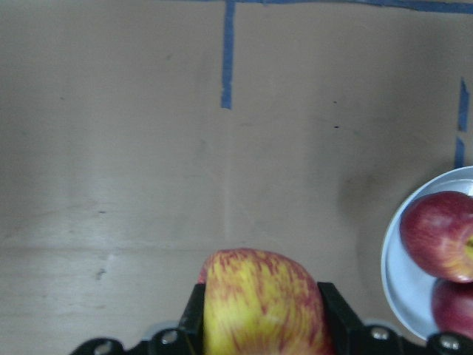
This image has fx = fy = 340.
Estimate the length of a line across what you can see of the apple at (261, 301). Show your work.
True span ≈ 4.6 cm
Opposite edges: (205, 301), (322, 301)
Span in the image = 322 - 205 = 117 px
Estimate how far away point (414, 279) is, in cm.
34.8
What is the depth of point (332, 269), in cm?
34.7
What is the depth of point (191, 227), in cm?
33.5
